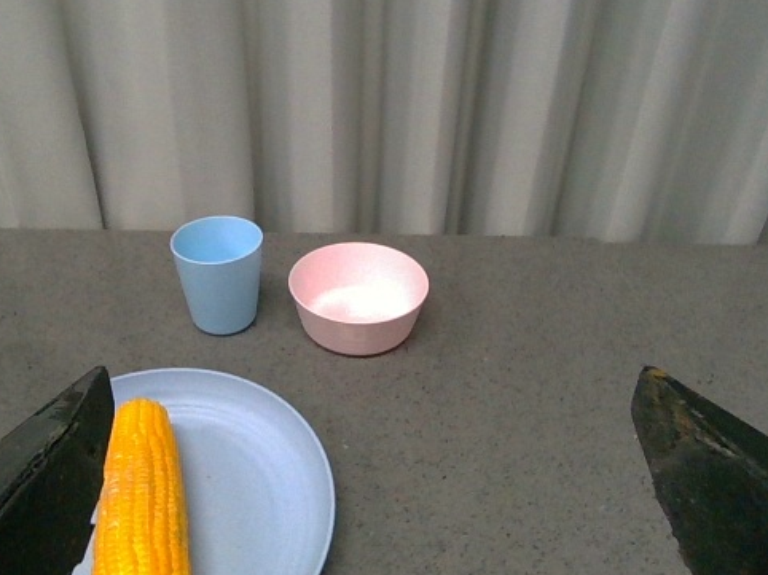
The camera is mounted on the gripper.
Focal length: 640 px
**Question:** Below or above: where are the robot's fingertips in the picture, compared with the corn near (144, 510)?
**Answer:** Above.

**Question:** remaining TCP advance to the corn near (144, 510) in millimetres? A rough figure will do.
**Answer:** 148 mm.

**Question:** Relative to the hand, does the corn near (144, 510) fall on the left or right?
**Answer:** Left.

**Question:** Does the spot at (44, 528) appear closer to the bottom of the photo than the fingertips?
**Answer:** Yes.

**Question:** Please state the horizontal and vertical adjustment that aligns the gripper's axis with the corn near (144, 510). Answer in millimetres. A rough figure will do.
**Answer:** Left by 98 mm, then down by 230 mm.

